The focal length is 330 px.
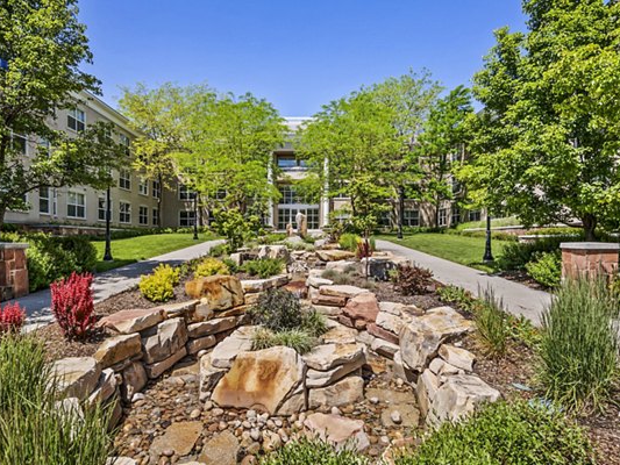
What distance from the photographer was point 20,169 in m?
9.46

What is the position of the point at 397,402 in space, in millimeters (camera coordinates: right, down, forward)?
(1252, 2464, 4867)

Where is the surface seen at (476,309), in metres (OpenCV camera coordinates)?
(2.79, 1.30, 5.73)

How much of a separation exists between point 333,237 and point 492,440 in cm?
1600

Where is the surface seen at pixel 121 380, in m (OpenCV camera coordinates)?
(-2.71, 2.13, 4.66)

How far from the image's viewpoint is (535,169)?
8685mm

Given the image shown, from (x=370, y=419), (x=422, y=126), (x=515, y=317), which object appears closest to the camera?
(x=370, y=419)

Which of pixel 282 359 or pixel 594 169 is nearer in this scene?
pixel 282 359

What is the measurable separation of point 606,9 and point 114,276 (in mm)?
15861

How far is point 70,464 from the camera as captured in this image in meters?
2.17

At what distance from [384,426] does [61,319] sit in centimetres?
488

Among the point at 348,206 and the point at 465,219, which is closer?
the point at 348,206

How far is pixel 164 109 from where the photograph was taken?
98.4ft

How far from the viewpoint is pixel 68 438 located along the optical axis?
7.34ft

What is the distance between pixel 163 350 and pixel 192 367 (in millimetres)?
604

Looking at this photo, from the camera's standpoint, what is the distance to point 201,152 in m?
21.0

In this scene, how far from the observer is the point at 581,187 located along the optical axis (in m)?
8.61

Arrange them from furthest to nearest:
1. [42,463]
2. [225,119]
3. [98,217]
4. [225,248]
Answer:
[98,217] > [225,119] > [225,248] > [42,463]

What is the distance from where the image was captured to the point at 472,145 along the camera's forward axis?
39.0 ft

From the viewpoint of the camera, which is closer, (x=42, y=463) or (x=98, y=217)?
(x=42, y=463)

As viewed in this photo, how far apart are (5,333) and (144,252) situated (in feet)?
42.1

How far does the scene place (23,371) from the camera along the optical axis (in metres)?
3.02

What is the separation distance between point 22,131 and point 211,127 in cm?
1266
